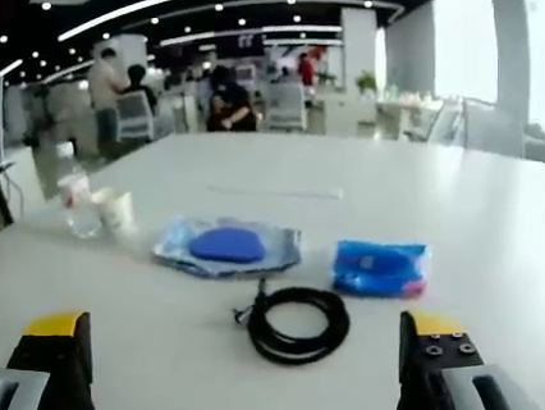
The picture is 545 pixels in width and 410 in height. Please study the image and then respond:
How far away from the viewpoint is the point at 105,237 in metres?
0.423

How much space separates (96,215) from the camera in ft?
1.352

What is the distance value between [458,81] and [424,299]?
13.044 ft

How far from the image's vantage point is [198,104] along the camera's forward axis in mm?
3639

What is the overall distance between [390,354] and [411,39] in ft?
17.894

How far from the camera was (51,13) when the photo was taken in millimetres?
2278

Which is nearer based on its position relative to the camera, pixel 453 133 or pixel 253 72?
pixel 453 133

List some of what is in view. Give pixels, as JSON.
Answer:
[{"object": "cable", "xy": [297, 324]}]

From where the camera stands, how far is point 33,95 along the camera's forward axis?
313.7 centimetres

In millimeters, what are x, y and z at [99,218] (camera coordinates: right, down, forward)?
(-310, 26, 418)

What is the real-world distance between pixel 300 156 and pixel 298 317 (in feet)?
1.997

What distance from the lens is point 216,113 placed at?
2.414m

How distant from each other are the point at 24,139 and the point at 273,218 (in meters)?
5.135

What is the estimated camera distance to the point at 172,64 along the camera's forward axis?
10.636ft

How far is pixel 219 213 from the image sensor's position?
513 millimetres

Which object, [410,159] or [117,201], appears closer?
[117,201]

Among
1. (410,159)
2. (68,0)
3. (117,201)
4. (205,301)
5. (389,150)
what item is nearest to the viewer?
(205,301)

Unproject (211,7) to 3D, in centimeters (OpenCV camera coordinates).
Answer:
(-102.8, -371.3, 402.2)
